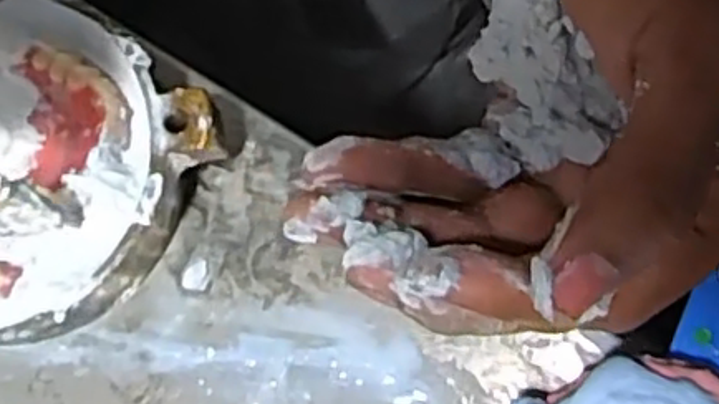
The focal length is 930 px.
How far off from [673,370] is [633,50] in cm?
10.0

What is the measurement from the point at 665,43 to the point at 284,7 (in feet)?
1.27

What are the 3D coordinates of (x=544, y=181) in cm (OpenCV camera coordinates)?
(4.9, -0.6, 24.1)

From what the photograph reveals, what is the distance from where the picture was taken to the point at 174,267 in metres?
0.30

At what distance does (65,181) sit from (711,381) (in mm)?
185

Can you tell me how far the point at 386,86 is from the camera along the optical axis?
0.82 metres

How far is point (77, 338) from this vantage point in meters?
0.30

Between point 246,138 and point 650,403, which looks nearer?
point 650,403

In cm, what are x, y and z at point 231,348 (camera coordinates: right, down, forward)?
(-3.7, 4.4, 29.3)

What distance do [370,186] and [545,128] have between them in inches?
1.91

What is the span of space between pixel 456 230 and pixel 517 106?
0.133ft

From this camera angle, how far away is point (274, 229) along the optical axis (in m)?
0.30

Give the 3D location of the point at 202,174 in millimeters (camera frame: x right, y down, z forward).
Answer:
(-47, -8, 308)

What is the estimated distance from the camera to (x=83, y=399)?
29.7cm

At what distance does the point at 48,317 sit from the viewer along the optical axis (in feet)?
0.90

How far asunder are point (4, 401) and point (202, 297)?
0.06 meters

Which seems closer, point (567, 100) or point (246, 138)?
point (567, 100)

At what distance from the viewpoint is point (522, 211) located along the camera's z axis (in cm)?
23.8

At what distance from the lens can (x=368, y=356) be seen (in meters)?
0.28

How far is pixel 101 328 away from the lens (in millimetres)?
301
